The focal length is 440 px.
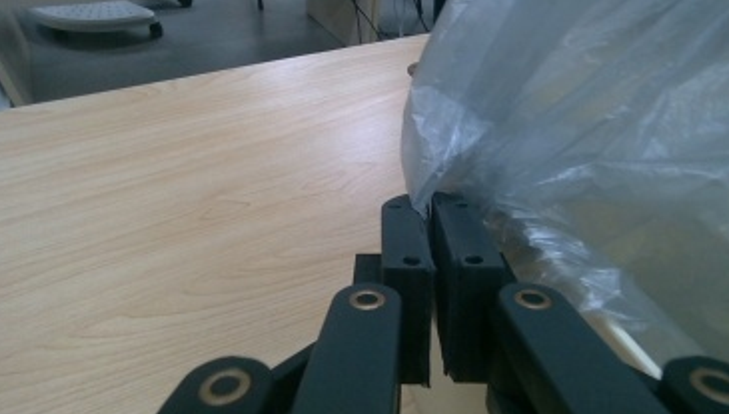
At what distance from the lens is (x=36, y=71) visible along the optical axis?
1.51m

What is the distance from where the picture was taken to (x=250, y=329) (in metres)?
0.23

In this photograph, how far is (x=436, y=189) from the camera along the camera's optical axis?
0.11 metres

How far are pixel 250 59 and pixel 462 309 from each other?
176.6 cm

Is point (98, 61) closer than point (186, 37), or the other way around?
point (98, 61)

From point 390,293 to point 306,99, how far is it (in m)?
0.34

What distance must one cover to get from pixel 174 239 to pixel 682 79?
0.26m

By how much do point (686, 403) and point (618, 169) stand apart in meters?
0.07

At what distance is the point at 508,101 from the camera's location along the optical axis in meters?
0.11

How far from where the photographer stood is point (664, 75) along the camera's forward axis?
102mm

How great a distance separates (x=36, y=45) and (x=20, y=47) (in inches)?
7.30

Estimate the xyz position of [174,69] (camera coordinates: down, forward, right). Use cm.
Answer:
(-49.6, 158.1, -68.2)

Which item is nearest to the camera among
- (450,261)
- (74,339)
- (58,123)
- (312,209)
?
(450,261)

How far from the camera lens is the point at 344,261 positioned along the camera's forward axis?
0.860 ft

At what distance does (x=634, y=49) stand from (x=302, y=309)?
0.628ft

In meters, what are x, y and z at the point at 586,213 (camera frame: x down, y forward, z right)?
(0.001, 0.103, 0.054)

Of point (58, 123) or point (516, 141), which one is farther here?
point (58, 123)

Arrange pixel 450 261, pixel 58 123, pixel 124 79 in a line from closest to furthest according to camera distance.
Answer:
pixel 450 261 < pixel 58 123 < pixel 124 79

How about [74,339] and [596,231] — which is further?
[74,339]

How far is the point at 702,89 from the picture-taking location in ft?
0.32

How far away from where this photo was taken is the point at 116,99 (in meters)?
0.37

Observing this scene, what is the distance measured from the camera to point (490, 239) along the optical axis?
84 mm

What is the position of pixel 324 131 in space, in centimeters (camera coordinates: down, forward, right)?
(-6.2, 35.9, -3.3)
